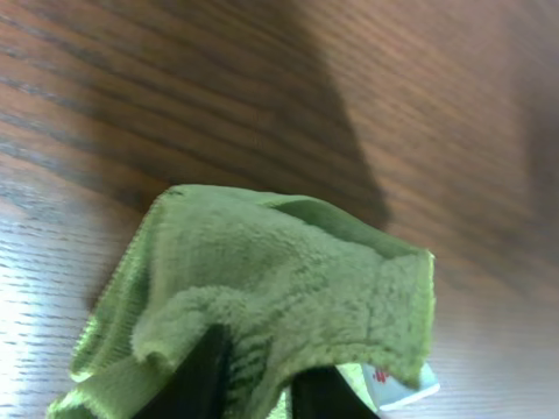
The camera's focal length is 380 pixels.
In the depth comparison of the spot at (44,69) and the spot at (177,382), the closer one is the spot at (177,382).
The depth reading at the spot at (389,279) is 9 cm.
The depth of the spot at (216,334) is 8 cm.
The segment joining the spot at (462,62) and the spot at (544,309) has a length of 23 cm.
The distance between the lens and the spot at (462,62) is 23 cm.
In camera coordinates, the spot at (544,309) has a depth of 33 cm.
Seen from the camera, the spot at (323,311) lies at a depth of 9 cm.
